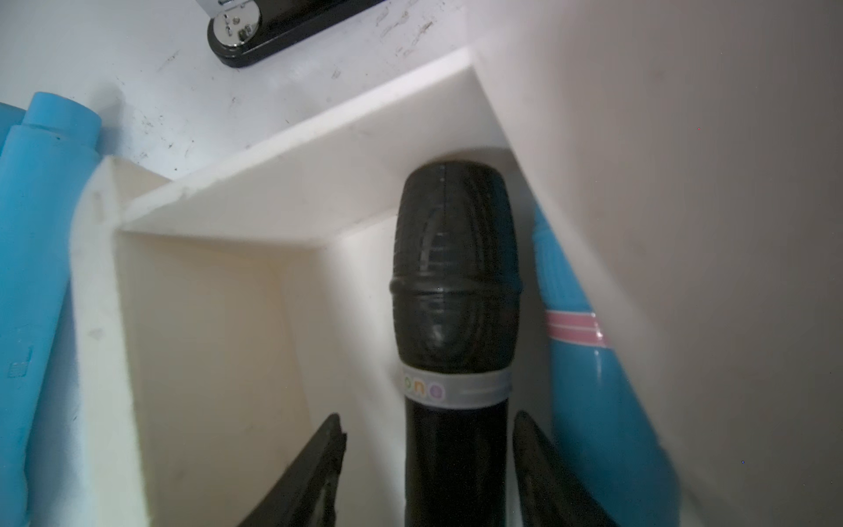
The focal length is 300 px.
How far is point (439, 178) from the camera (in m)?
0.086
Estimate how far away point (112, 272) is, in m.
0.076
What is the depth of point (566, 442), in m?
0.081
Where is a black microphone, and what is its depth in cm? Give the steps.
Pixel: (455, 288)
Opposite edges: (397, 344), (514, 344)
Span in the image = 514 - 397 = 117 px
Actual span ≈ 3.4 cm
Depth = focal length · actual span / span in the image = 300 · 3.4 / 117 = 8.7 cm
